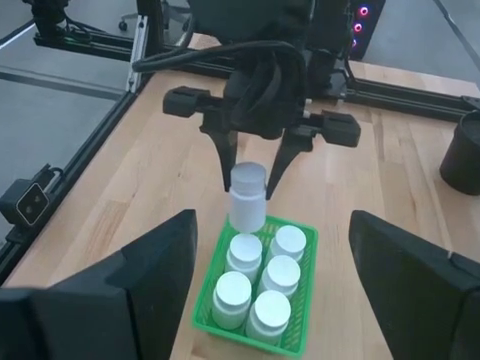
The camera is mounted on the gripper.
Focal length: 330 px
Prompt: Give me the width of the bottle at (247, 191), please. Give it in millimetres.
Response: 35

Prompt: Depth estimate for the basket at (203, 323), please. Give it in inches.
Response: 13

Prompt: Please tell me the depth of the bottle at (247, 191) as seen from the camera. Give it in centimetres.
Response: 33

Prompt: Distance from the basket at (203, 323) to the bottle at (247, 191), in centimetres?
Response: 14

